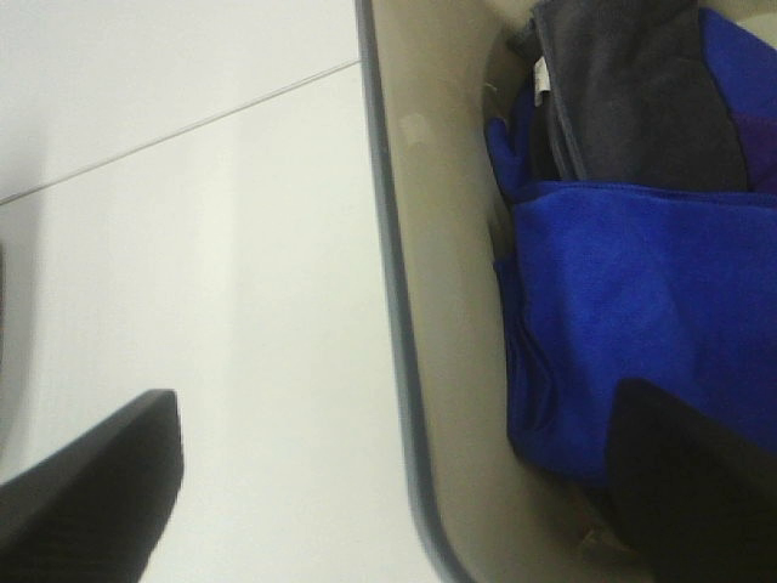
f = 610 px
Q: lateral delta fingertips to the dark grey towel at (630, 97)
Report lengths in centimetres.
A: 13.7 centimetres to the right
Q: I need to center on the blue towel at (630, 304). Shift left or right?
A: right
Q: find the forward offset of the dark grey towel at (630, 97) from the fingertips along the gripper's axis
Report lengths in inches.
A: 9.5 inches
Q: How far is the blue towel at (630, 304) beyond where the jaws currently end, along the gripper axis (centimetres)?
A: 16.1 centimetres
